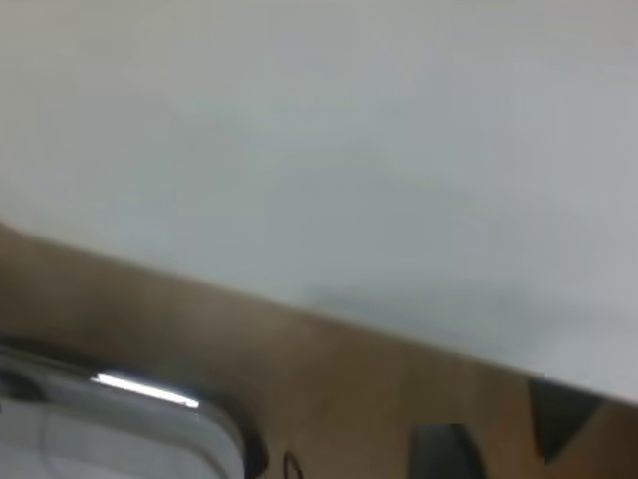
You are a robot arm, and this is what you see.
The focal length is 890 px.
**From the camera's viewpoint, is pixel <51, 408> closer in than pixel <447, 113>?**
No.

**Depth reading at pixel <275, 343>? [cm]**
122.4 cm.

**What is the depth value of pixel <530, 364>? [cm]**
40.1 cm.

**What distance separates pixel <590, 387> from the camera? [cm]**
40.2 cm.

